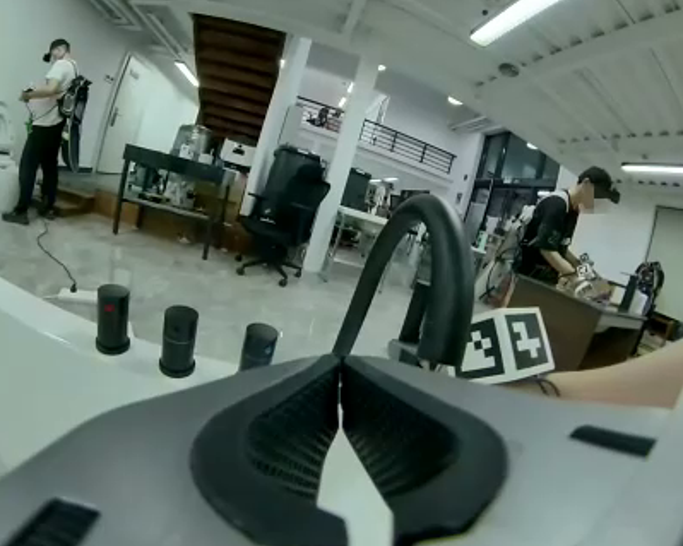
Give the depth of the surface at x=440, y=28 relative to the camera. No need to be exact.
Roughly 187 cm from the viewpoint.
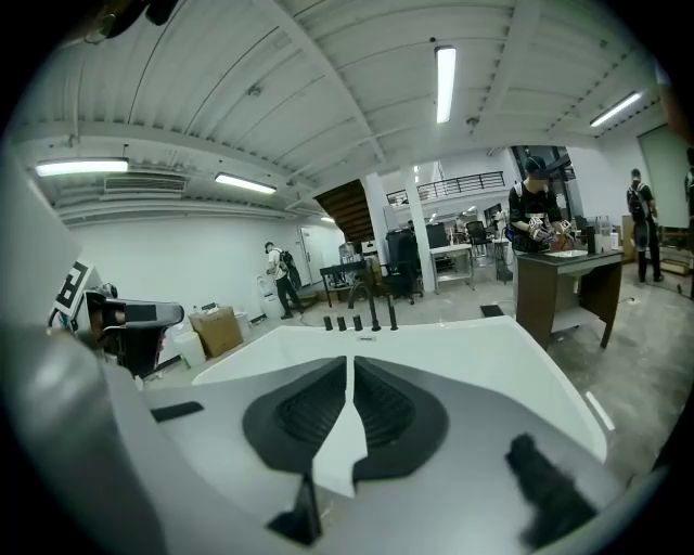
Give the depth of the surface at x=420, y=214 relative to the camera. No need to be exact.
Roughly 287 cm from the viewpoint.
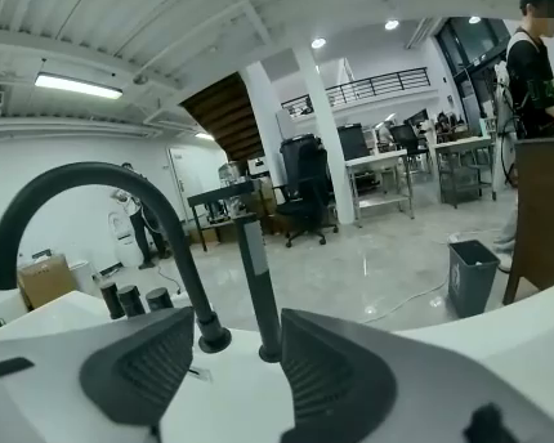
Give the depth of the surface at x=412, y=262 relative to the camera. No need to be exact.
Roughly 141 cm from the viewpoint.
